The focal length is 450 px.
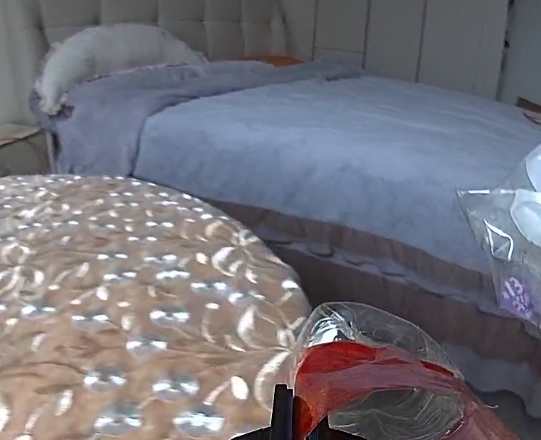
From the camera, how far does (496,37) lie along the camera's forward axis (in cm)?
273.4

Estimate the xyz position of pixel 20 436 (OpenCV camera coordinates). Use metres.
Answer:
(-0.135, 0.107, 0.187)

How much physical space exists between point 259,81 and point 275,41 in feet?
4.070

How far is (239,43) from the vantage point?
8.142 ft

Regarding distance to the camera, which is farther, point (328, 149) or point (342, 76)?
point (342, 76)

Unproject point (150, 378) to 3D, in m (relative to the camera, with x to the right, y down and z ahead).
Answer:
(-0.069, 0.088, 0.234)

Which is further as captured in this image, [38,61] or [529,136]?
[38,61]

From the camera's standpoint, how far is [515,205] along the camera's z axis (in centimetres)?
13.9

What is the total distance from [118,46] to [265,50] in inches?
51.38

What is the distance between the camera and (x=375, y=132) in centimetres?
101.9

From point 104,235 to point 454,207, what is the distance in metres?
0.636

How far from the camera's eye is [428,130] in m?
1.104

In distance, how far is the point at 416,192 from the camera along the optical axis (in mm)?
829

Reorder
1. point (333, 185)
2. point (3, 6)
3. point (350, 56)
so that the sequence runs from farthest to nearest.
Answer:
1. point (350, 56)
2. point (3, 6)
3. point (333, 185)

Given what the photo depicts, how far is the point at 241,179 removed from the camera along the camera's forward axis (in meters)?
1.045

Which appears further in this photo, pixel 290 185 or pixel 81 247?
pixel 290 185

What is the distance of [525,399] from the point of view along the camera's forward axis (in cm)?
81.2

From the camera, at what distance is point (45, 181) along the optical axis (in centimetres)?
55.5

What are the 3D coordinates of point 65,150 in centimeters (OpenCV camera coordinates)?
(-67.4, -24.8, 135.4)

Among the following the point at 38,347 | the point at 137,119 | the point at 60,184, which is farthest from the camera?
the point at 137,119

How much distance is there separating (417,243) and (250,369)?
2.219 ft

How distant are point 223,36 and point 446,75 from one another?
1.693 meters

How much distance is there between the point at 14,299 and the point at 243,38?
8.143 feet
